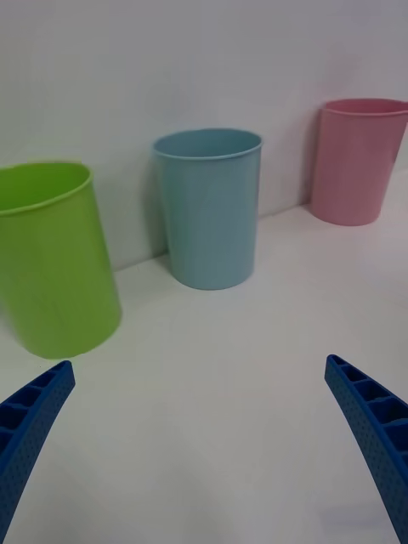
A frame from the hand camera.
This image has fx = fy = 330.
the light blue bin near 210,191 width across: 14.5 centimetres
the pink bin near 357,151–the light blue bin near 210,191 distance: 35.0 centimetres
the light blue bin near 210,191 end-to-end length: 26.7 centimetres
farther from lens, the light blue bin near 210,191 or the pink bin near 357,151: the pink bin
